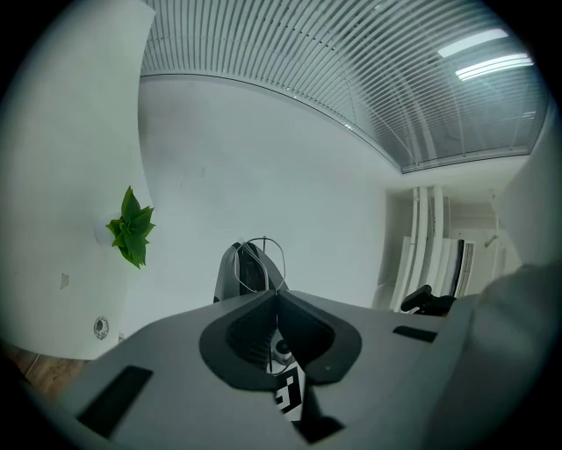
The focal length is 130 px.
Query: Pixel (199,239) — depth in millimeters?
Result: 562
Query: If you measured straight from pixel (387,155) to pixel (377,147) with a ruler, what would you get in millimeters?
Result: 148
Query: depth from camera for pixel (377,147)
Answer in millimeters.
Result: 658
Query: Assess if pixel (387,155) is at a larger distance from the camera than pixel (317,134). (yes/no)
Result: yes
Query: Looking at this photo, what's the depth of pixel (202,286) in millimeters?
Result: 564
